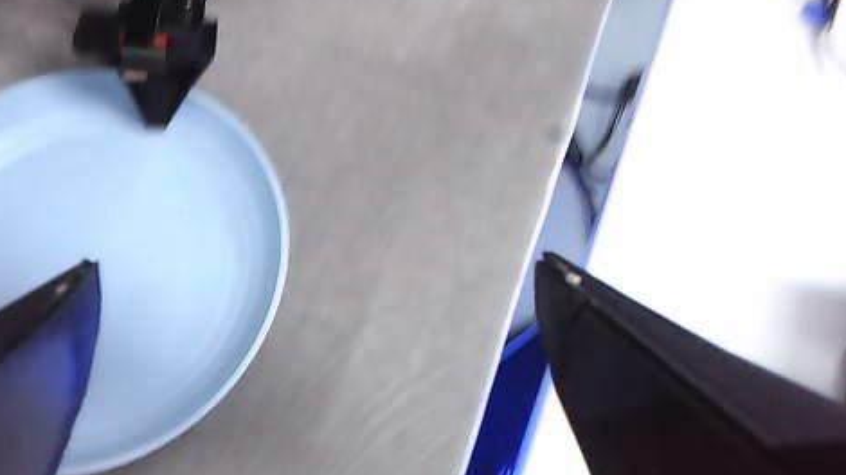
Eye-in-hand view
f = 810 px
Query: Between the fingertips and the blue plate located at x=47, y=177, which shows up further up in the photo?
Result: the blue plate located at x=47, y=177
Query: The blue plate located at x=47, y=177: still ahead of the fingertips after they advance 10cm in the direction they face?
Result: yep
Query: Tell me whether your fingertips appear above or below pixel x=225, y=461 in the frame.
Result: above
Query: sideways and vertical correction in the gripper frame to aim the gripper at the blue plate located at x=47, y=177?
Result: 14.0cm left, then 10.4cm down
